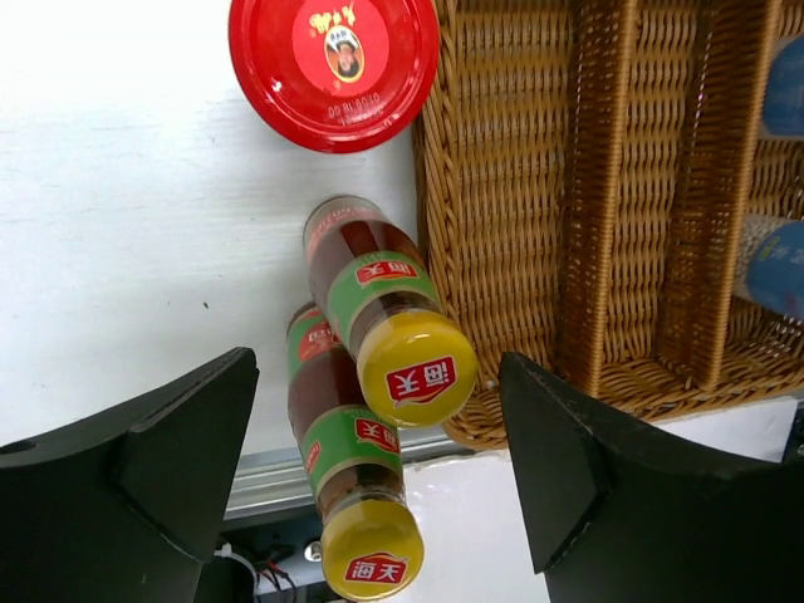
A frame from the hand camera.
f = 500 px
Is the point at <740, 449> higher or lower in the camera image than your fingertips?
lower
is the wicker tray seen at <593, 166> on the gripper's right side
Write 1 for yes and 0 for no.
1
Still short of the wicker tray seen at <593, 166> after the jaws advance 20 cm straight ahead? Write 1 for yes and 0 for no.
0
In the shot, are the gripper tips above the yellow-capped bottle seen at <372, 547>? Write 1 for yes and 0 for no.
1
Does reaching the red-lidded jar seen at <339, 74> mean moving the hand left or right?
left
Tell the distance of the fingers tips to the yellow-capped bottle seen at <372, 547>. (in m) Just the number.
0.058
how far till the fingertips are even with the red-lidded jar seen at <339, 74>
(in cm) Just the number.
7.3
